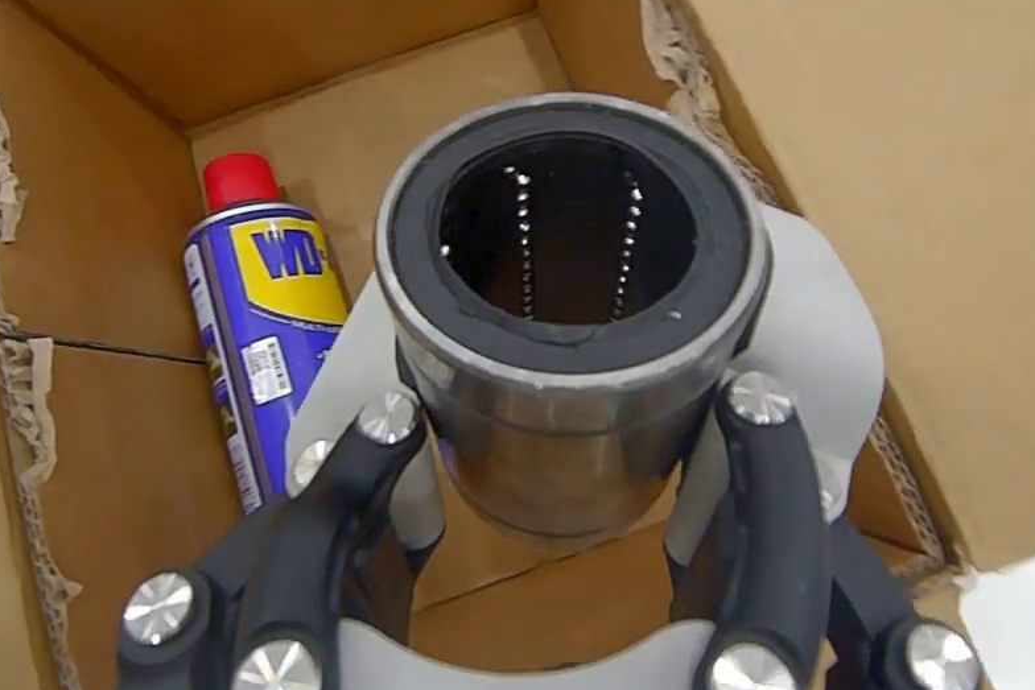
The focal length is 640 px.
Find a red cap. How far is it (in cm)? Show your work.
Pixel: (239, 178)
Edges: (205, 186), (273, 173)
Size in pixels = sqrt((273 - 205)^2 + (186 - 173)^2) = 69 px
Actual size: about 3.2 cm
Depth = focal length * actual size / size in pixels = 640 * 3.2 / 69 = 29.7 cm
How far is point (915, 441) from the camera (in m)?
0.159
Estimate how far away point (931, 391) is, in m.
0.161
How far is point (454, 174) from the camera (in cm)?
9.5
